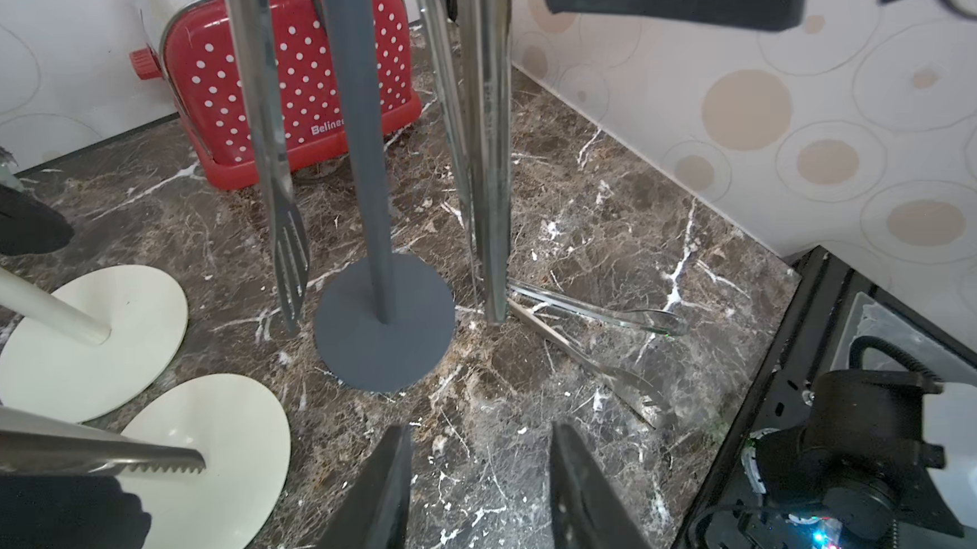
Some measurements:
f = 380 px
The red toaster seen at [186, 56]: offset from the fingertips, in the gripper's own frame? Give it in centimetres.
25.4 centimetres to the left, 7.0 centimetres up, 29.4 centimetres forward
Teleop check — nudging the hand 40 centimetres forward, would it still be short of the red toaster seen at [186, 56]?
no
